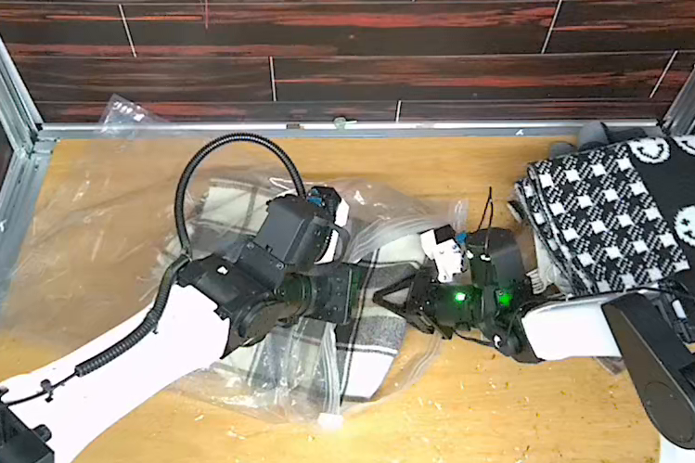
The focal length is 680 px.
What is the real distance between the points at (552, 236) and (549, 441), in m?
0.269
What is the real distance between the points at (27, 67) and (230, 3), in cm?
38.8
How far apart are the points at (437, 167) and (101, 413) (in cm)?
81.5
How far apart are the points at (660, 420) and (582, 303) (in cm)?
13.9
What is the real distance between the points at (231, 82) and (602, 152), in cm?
61.0
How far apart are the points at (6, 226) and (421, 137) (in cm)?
74.2
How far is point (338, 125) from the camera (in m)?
1.262
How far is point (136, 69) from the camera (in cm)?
114.9
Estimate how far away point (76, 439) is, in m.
0.467
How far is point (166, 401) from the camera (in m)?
0.914
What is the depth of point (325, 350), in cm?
80.5
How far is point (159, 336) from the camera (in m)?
0.529
